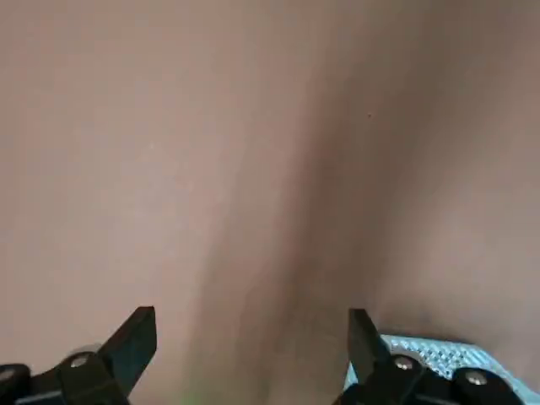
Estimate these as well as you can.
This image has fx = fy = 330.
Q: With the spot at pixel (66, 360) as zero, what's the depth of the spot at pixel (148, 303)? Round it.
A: 48 cm
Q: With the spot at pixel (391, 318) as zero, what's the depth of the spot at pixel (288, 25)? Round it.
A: -12 cm
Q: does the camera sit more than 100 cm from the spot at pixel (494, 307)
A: no
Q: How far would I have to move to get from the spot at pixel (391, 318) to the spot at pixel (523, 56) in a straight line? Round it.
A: 49 cm
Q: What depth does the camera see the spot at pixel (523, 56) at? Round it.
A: 51 cm
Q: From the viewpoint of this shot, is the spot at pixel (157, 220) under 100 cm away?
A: yes
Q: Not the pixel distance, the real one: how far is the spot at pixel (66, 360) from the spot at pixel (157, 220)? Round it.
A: 47 cm
